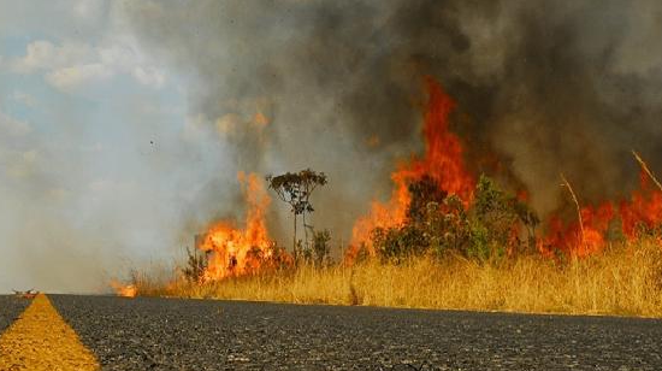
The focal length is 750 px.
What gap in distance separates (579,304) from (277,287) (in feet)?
22.6

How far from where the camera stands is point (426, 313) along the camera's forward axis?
837cm

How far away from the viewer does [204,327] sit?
20.1ft

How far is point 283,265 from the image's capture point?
15.6m

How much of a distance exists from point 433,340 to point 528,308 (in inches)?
201

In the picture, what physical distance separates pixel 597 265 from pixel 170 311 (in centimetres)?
546

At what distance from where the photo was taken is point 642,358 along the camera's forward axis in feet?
12.8

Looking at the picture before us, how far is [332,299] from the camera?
41.5 ft

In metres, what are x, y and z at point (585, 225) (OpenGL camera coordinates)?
(3.54, -0.56, -10.41)

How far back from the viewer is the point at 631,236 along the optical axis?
9.78 metres

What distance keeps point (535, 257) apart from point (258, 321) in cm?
539

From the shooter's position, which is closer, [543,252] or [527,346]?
[527,346]

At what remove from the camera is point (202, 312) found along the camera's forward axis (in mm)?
8575

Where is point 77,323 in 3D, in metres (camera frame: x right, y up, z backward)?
(-2.22, -1.21, -6.54)

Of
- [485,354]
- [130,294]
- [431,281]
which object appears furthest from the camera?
[130,294]

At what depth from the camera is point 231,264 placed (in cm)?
1876

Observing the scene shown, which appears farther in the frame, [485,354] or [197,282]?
[197,282]

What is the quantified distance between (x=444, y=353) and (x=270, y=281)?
11641 millimetres

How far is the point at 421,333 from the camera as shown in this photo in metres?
5.49

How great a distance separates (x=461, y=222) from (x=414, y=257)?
6.08 meters

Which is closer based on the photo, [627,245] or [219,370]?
[219,370]

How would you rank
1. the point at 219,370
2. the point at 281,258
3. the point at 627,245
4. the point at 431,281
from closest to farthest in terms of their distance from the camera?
1. the point at 219,370
2. the point at 627,245
3. the point at 431,281
4. the point at 281,258

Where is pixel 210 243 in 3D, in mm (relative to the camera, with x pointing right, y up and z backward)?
(-4591, -2217, -28360)
